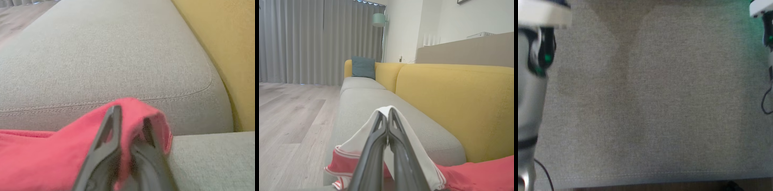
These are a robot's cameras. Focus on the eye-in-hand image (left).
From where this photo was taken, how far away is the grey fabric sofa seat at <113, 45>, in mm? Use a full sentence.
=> The camera sees the grey fabric sofa seat at <113, 45> at a depth of 506 mm.
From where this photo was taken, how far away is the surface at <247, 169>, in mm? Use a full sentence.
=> The camera sees the surface at <247, 169> at a depth of 200 mm.
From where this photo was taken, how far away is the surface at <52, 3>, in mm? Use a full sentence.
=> The camera sees the surface at <52, 3> at a depth of 3156 mm.
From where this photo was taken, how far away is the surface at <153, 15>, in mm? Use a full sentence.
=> The camera sees the surface at <153, 15> at a depth of 679 mm.
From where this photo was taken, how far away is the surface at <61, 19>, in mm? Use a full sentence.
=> The camera sees the surface at <61, 19> at a depth of 734 mm.
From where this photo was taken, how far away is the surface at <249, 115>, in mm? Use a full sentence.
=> The camera sees the surface at <249, 115> at a depth of 392 mm.
